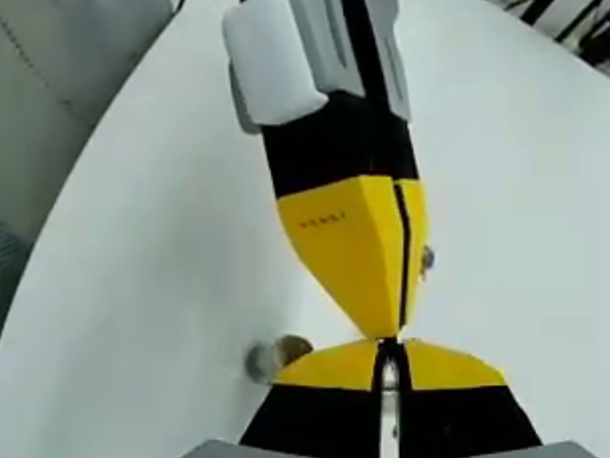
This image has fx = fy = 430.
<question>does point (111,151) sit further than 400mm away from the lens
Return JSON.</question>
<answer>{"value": false}</answer>
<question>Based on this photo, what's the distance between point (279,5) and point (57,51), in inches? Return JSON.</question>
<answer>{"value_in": 9.8}</answer>
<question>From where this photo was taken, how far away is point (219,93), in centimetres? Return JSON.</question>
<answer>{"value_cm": 29.9}</answer>
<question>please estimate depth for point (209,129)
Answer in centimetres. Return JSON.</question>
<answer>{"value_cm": 28.6}</answer>
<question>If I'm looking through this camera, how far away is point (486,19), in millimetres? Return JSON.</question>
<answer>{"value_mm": 461}</answer>
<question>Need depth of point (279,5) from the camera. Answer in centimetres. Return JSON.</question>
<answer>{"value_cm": 9.0}</answer>
